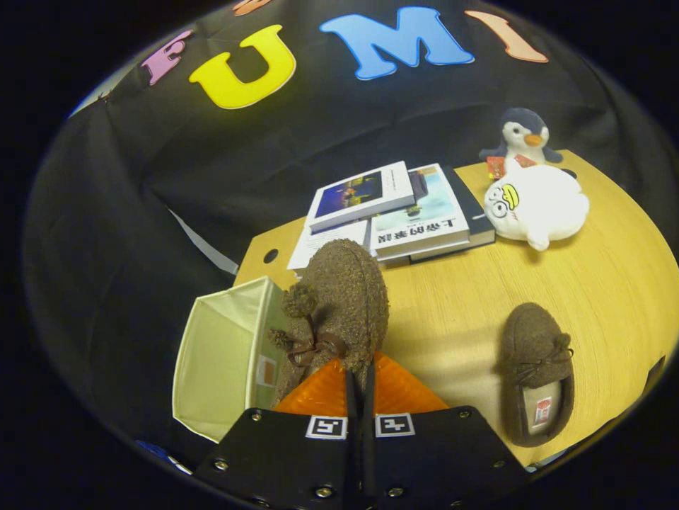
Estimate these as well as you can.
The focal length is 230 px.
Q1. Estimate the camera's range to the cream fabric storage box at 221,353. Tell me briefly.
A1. About 0.35 m from the camera.

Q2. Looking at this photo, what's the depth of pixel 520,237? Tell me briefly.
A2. Maybe 0.30 m.

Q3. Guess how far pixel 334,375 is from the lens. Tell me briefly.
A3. 0.11 m from the camera.

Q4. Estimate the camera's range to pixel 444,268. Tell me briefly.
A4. Close to 0.37 m.

